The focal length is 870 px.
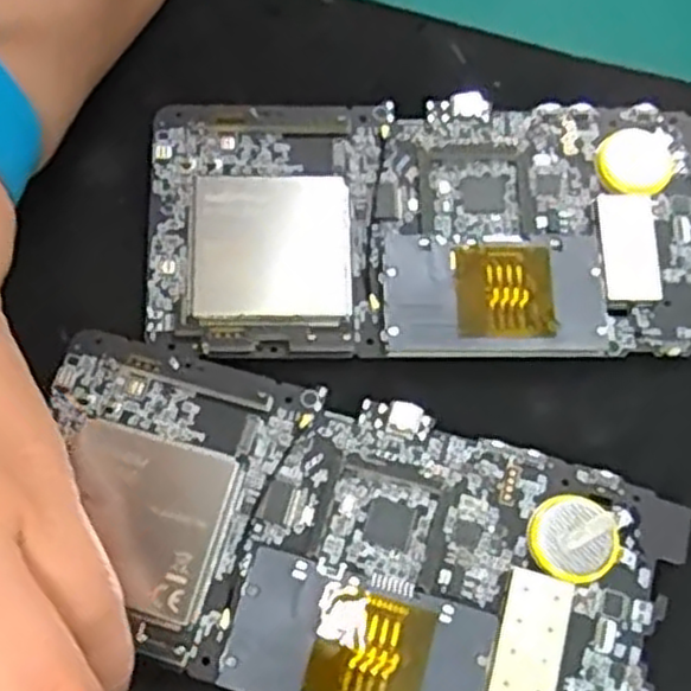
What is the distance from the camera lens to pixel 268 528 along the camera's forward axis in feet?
0.673

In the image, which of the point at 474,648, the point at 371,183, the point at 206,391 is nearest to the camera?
the point at 474,648

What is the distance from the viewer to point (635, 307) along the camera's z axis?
234 mm

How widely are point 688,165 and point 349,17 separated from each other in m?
0.107

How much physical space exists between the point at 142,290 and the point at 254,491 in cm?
6.2

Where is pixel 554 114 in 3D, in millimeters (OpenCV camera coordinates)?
(58, -64, 251)

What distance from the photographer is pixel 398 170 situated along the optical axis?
244 mm

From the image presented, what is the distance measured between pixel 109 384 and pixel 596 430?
0.412 ft

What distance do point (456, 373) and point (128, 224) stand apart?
0.317 ft

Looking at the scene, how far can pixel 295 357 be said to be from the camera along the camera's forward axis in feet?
0.737

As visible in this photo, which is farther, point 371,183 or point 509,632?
point 371,183

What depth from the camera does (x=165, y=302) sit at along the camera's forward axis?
227 millimetres

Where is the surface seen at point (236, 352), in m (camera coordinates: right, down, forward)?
(-0.028, 0.002, 0.223)

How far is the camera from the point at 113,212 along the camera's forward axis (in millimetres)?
238

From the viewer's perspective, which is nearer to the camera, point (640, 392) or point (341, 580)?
point (341, 580)

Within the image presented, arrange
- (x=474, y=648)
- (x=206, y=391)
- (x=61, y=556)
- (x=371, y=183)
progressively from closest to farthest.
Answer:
(x=61, y=556)
(x=474, y=648)
(x=206, y=391)
(x=371, y=183)

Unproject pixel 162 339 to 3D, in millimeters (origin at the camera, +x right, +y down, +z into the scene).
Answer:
(-47, -2, 224)

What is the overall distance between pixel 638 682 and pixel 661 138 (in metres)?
0.146

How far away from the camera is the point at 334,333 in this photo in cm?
22.7

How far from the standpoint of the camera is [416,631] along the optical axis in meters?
0.196

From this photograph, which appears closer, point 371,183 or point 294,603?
point 294,603

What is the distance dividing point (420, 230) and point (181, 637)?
12.1cm

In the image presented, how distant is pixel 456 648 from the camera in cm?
19.4
